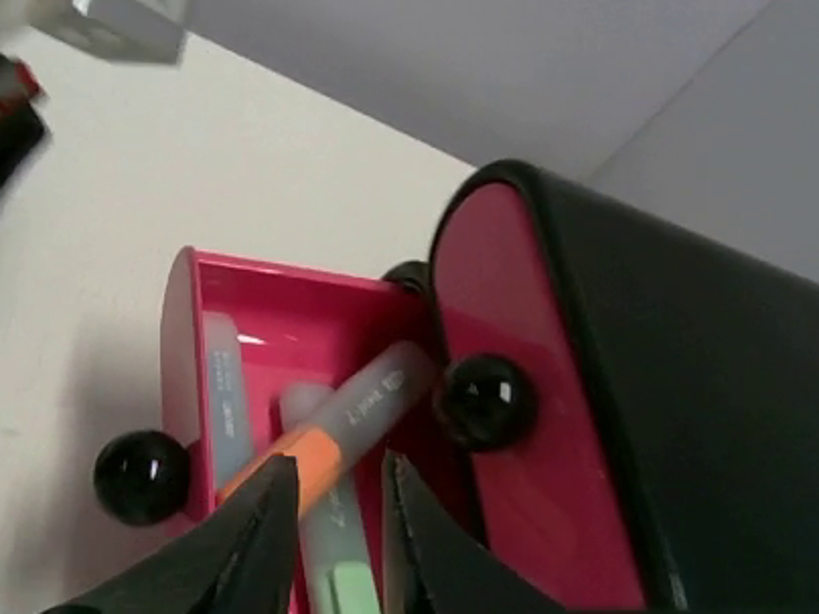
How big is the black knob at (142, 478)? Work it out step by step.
Actual size ≈ 2.8 cm
Edge pixels: (94, 478), (189, 478)
Size in the image = 189 − 94 = 95 px
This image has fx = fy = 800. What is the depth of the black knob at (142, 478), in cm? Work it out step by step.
Depth = focal length × actual size / size in the image = 800 × 2.8 / 95 = 23.6 cm
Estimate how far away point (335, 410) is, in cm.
28.3
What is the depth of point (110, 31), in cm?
22.3
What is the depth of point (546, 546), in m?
0.23
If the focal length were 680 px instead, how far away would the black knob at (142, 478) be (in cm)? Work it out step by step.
Depth = focal length × actual size / size in the image = 680 × 2.8 / 95 = 20.0 cm
